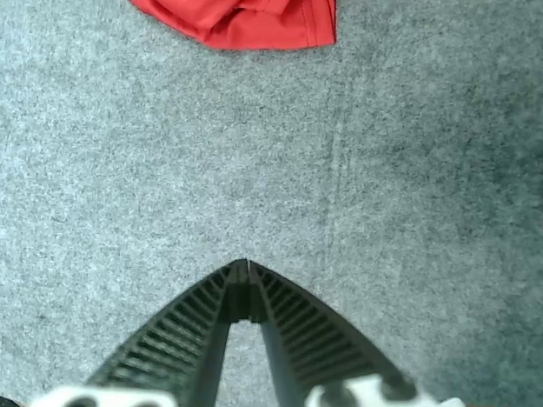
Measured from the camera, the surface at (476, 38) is 9in away.
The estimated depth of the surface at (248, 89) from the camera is 11in.
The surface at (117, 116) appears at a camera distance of 12in.
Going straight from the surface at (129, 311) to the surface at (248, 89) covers 7in.
